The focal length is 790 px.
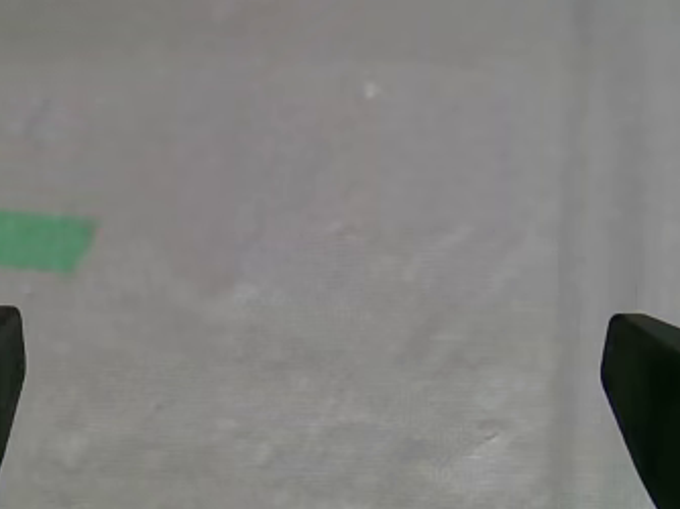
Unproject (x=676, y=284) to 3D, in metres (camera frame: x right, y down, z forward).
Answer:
(0.117, 0.010, 0.293)

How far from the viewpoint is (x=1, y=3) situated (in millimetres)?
263

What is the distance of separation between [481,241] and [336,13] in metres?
0.10

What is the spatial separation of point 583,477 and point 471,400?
1.85 inches

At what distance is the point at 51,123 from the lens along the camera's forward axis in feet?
0.87

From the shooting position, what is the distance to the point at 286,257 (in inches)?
10.79

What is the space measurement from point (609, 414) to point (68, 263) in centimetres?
19.5

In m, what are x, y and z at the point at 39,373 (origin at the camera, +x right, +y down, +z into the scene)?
(-0.102, 0.041, 0.262)

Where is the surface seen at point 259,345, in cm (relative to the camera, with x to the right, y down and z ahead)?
(-2.8, 3.1, 27.2)

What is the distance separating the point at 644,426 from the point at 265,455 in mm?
185

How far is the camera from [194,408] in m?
0.27

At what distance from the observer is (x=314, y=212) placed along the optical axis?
0.904 feet

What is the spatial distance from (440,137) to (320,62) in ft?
0.16

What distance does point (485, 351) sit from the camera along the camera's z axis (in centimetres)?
28.3

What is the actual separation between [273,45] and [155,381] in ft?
0.41

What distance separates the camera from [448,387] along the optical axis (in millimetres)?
281

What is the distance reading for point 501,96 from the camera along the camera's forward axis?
28.4 centimetres

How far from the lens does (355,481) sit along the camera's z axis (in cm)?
27.6

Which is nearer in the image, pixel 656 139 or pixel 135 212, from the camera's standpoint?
pixel 135 212
